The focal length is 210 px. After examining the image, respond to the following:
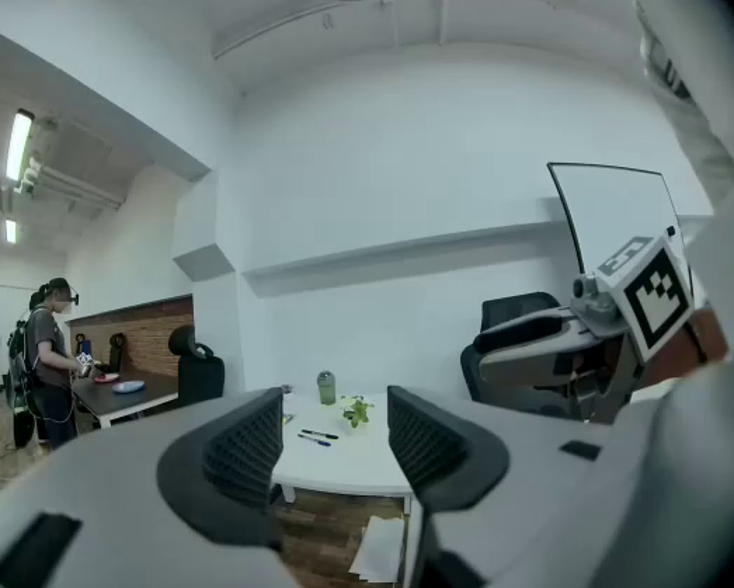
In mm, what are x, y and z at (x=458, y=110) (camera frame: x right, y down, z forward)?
(570, -1058, 966)

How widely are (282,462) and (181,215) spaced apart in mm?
1433

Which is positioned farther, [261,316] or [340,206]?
[261,316]

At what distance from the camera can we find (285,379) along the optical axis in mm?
1184

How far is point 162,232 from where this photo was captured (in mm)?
1299

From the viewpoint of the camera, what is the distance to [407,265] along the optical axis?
1122mm

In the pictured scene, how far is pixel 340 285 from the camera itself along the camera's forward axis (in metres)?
1.167

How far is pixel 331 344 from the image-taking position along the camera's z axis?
1.157 meters

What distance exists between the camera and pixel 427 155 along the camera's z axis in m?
0.980

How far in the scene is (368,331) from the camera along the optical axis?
3.721 feet

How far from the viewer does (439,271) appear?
3.604 ft

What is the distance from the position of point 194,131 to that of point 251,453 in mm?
1561

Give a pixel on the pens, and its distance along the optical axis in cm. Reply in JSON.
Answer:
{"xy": [317, 435], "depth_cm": 66.9}

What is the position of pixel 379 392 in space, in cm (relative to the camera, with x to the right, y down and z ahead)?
(7.6, 53.1, 109.9)

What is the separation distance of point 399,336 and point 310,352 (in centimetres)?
50.9

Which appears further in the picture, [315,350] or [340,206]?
[315,350]

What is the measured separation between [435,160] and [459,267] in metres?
0.567
